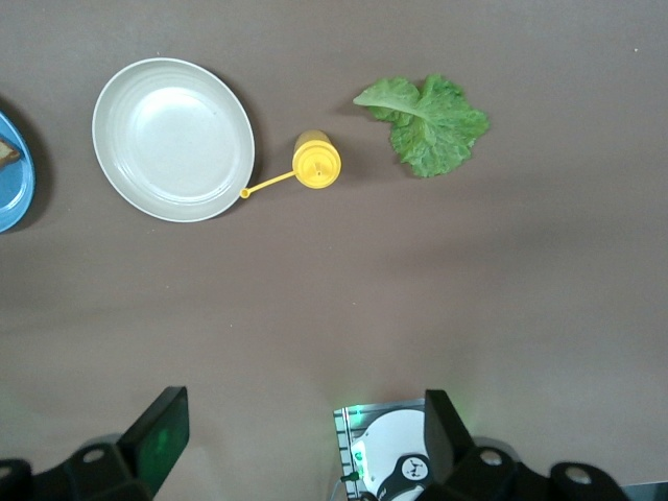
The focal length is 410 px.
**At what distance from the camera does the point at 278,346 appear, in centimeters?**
Maybe 64.1 cm.

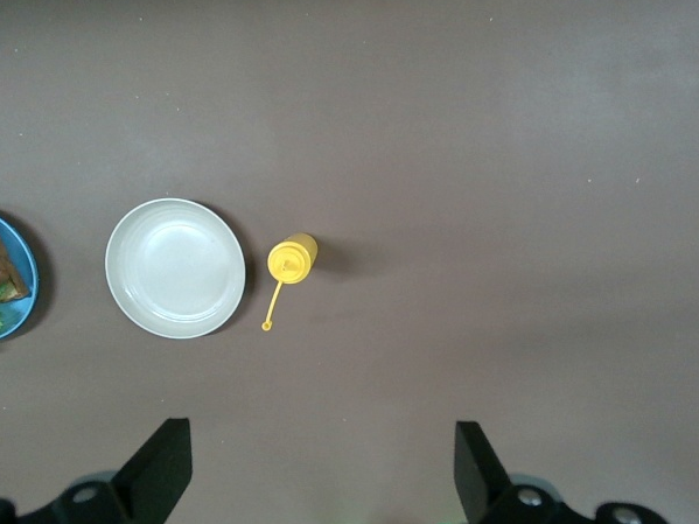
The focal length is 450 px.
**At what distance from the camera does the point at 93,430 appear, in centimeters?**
Maybe 70.2 cm.

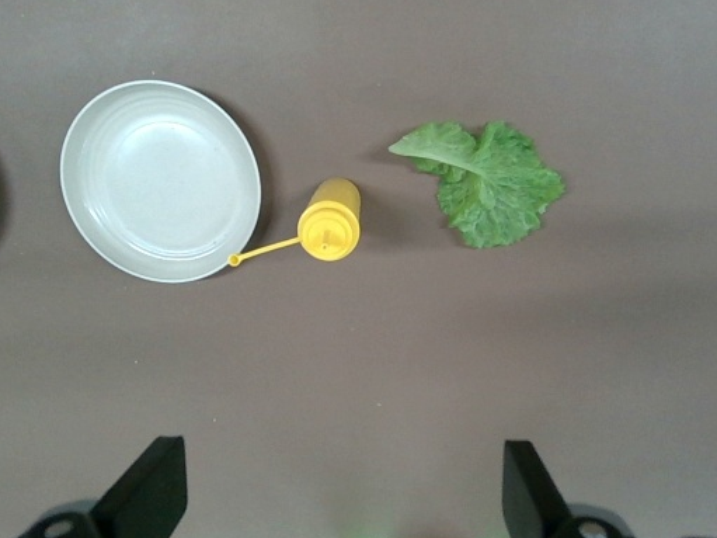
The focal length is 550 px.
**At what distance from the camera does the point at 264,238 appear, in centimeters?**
Maybe 57.1 cm.

